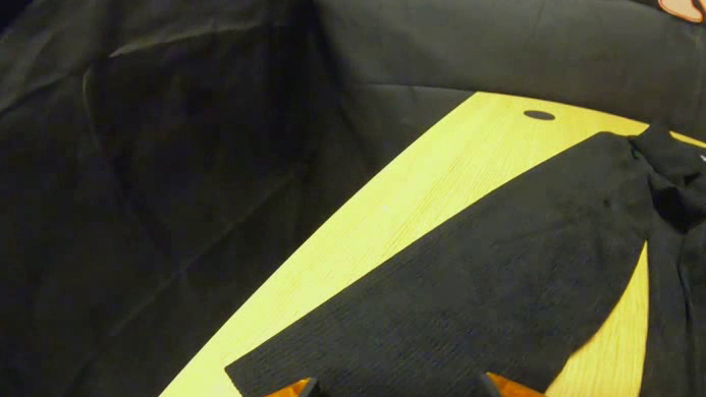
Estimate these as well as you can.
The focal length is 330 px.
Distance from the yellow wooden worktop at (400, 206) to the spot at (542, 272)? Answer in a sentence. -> The estimated distance from the yellow wooden worktop at (400, 206) to the spot at (542, 272) is 12.5 centimeters.
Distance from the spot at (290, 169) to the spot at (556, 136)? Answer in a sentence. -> The estimated distance from the spot at (290, 169) to the spot at (556, 136) is 46.9 centimeters.
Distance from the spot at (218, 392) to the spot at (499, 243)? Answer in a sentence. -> The estimated distance from the spot at (218, 392) to the spot at (499, 243) is 19.7 centimeters.
